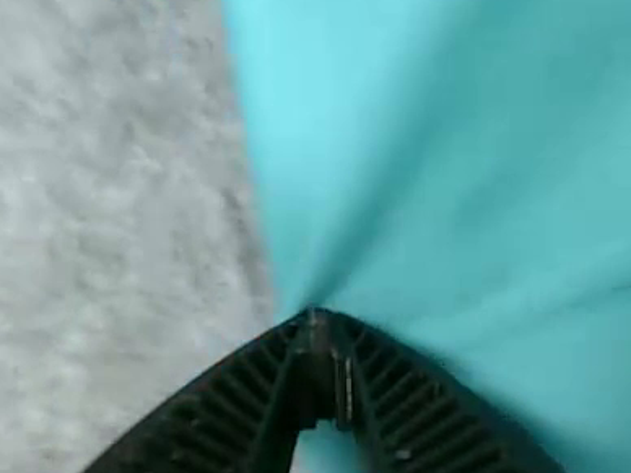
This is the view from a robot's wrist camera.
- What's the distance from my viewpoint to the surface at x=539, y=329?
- 12.4 centimeters
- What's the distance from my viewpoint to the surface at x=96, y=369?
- 13.3 centimeters
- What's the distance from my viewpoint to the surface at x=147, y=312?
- 13.3 centimeters
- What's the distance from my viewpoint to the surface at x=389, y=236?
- 12.5 centimeters
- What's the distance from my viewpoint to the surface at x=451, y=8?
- 12.0 centimeters
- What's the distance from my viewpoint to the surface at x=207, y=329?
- 13.3 centimeters
